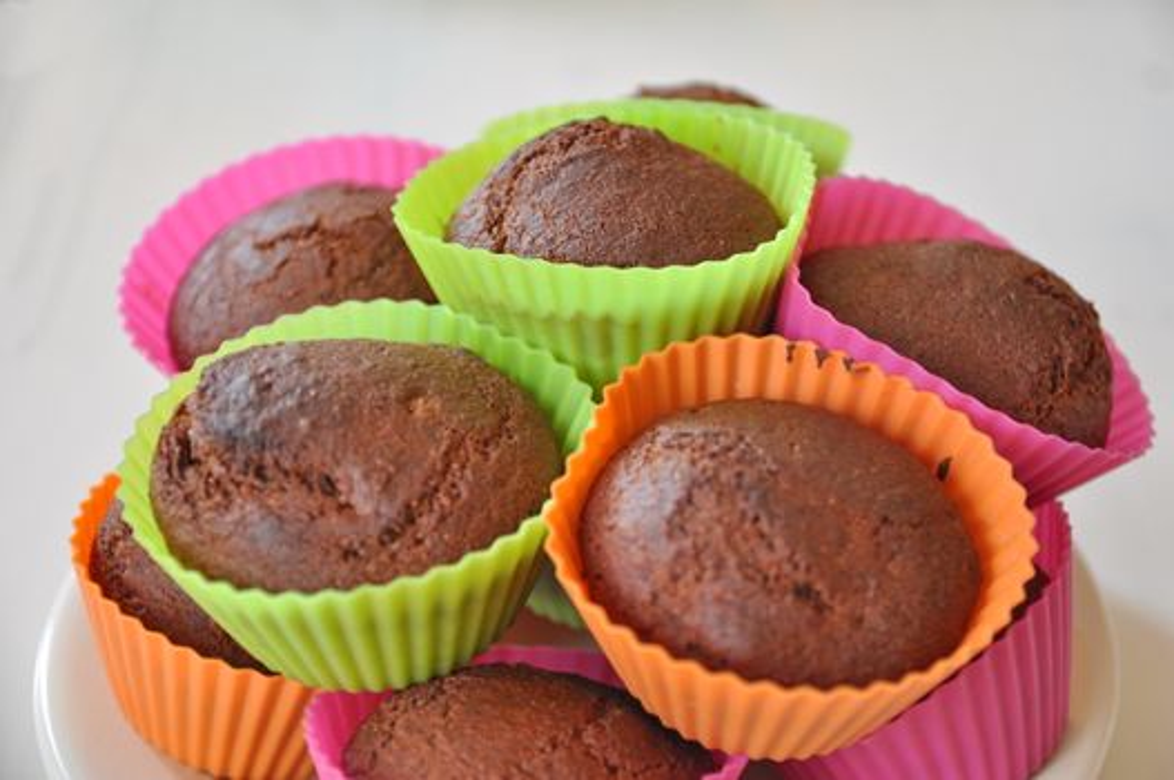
The span of the orange silicone cupcake cup @ column 856, row 400 from edge to edge is 65 millimetres.
The vector from the orange silicone cupcake cup @ column 856, row 400 to the scalloped rim of silicone cup @ column 718, row 674 has a length of 57 millimetres.
The scalloped rim of silicone cup @ column 718, row 674 has a depth from the camera of 283 millimetres.
To fit around the scalloped rim of silicone cup @ column 718, row 674, the fingers should spread 66 millimetres.
Width-wise, the green silicone cupcake cup @ column 399, row 605 comes in at 60 millimetres.
